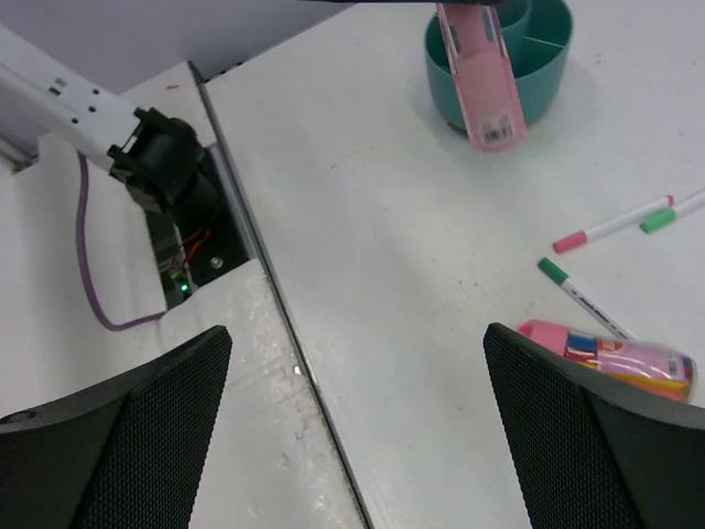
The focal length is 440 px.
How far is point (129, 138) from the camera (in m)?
0.40
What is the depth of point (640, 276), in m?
0.41
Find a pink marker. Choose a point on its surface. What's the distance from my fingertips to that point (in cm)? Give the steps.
Where the fingertips would meet: at (357, 323), depth ≈ 14.9 cm
Pink marker: at (606, 228), depth ≈ 42.6 cm
Forward = object depth - fingertip depth = 42.6 - 14.9 = 27.7 cm
Right of the fingertips ≈ 24.5 cm
Down from the fingertips ≈ -6.0 cm
Distance = √(forward² + right² + down²) = √(27.7² + 24.5² + (-6.0)²) = 37.5 cm
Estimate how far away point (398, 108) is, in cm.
55.3
